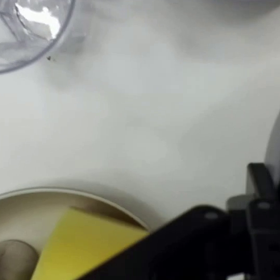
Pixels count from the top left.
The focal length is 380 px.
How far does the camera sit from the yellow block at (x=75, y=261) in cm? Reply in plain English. That's 25.4cm.
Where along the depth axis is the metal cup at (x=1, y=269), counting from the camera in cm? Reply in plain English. Roughly 32.1cm from the viewpoint.
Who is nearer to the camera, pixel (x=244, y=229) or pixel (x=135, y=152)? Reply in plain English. Pixel (x=244, y=229) is nearer.
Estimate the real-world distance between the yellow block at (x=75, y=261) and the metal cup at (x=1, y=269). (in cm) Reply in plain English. My estimate is 9.7cm.
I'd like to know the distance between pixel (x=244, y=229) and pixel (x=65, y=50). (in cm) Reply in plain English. They're about 26.7cm apart.
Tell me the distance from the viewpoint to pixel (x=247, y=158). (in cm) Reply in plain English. Its depth is about 36.0cm.
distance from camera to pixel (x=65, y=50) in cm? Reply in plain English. Somewhere near 34.4cm.
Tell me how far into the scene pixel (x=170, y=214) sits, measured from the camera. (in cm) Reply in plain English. The depth is 37.5cm.
